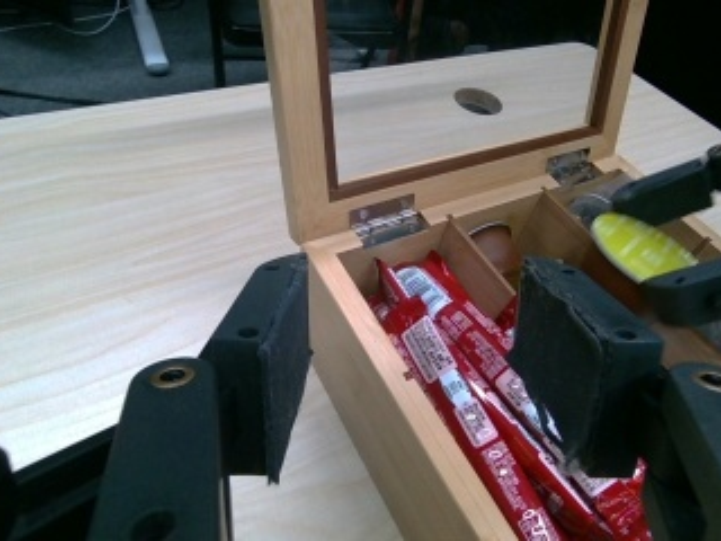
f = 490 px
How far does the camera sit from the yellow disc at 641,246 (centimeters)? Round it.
~20 centimeters

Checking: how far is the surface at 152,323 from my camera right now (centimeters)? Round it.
~27 centimeters

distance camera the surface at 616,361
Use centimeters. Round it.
~7 centimeters

